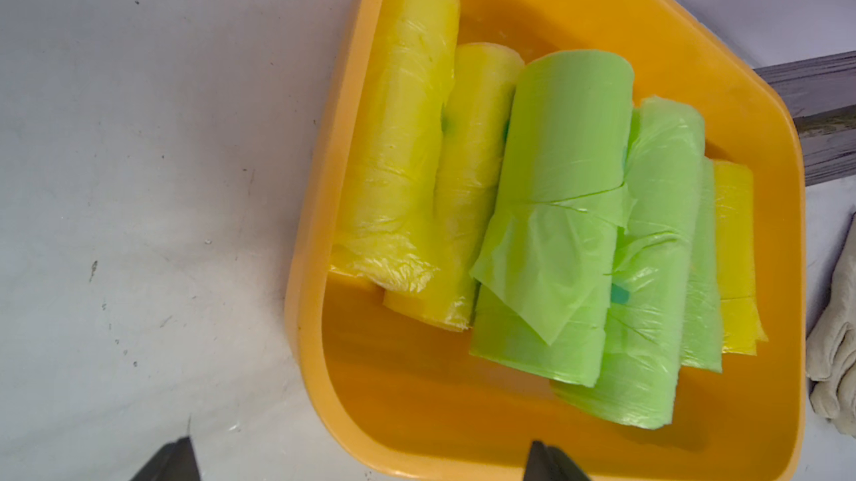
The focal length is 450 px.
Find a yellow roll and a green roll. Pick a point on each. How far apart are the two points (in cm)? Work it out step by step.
Yellow roll: at (488, 65), depth ≈ 21.7 cm
Green roll: at (630, 397), depth ≈ 18.7 cm
Difference across the image ≈ 15.0 cm
Depth difference = 21.7 - 18.7 = 3.0 cm
Distance = sqrt(difference across the image^2 + depth difference^2) = sqrt(15.0^2 + 3.0^2) = 15.3 cm
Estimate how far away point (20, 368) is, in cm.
16.1
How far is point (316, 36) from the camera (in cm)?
22.8
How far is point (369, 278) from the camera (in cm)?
17.3
